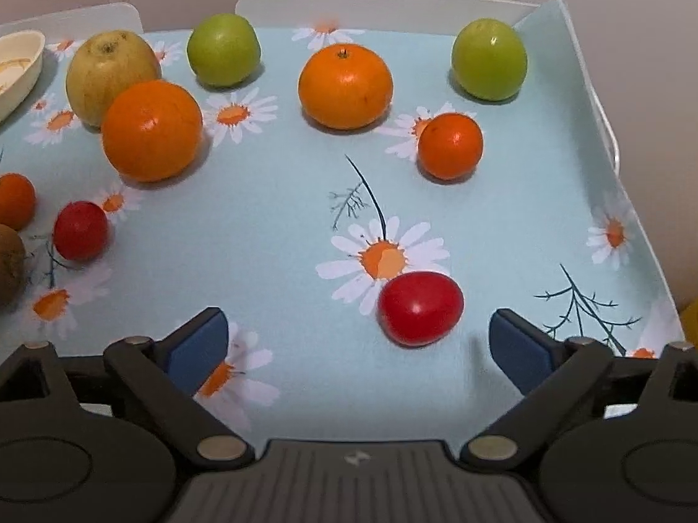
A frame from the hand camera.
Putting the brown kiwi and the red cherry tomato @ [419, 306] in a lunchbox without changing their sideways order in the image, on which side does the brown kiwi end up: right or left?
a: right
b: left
b
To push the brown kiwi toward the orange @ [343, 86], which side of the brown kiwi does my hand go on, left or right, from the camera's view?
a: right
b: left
b
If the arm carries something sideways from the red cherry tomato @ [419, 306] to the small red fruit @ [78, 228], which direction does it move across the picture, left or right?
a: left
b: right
a
